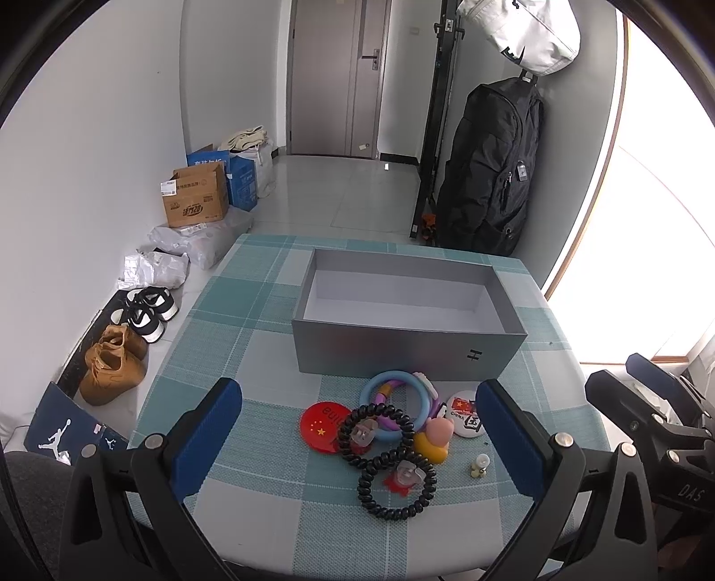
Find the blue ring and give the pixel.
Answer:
[400,398]

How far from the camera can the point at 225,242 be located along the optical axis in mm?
1017

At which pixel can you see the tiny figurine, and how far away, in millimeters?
(481, 465), 160 millimeters

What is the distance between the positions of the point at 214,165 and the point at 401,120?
1.791 metres

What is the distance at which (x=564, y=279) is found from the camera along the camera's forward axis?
0.422 m

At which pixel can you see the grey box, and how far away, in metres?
(402,353), 0.201 metres

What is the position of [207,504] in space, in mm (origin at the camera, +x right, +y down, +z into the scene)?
(-102, 136, 130)

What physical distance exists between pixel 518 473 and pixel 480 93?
0.661m

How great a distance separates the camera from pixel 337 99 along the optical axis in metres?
1.908

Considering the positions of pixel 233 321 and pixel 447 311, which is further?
pixel 447 311

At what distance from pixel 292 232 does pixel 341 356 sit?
1.106m

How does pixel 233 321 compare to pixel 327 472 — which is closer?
pixel 327 472

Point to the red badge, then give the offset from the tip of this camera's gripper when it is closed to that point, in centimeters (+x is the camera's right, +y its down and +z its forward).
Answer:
(320, 423), offset (-2.6, 5.0, 5.5)

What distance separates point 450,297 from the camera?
28.1 centimetres

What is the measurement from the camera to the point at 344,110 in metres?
1.979

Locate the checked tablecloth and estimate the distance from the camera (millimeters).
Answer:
(250,358), 228 millimeters

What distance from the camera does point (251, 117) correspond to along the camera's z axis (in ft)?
5.132

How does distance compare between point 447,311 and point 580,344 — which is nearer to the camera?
point 447,311

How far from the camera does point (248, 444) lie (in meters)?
0.172

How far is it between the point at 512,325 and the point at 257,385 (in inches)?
8.65

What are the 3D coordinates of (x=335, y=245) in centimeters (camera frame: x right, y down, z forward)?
(-2.9, -8.4, 37.7)

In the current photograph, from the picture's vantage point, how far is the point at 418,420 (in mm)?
175

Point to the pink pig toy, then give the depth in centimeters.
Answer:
(436, 440), 16.5 centimeters
